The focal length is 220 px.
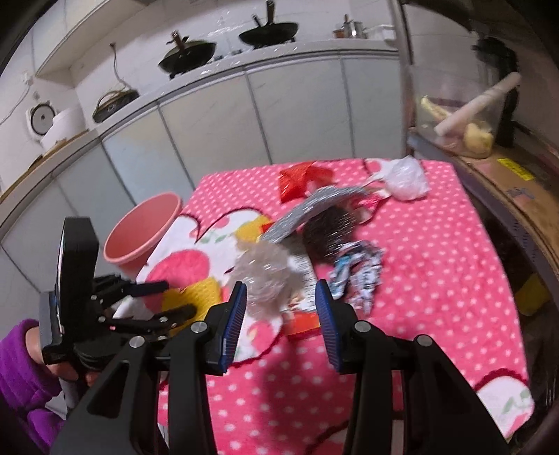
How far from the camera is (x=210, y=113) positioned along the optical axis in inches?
30.05

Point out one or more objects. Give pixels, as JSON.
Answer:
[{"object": "crumpled clear bubble wrap", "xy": [266, 277]}]

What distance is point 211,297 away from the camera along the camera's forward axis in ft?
0.713

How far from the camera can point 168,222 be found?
356 mm

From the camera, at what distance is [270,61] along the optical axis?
0.646 meters

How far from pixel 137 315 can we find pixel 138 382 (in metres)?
0.244

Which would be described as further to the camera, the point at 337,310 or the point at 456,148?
the point at 456,148

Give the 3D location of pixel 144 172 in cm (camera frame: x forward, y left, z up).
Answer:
(87.8, 66.7, 28.6)

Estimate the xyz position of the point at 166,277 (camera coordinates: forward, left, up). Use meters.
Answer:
(0.269, 0.162, -0.066)

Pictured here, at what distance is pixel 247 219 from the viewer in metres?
0.324

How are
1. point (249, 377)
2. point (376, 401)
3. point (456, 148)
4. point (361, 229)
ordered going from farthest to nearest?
1. point (456, 148)
2. point (361, 229)
3. point (249, 377)
4. point (376, 401)

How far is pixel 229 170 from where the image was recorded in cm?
94.6

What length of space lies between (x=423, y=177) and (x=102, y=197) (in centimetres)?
113.5

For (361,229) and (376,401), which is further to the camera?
(361,229)

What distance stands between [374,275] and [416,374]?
11.1 centimetres

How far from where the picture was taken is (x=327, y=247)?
21.5 cm

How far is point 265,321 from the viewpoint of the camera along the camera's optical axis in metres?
0.199

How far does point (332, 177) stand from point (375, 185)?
7.1cm
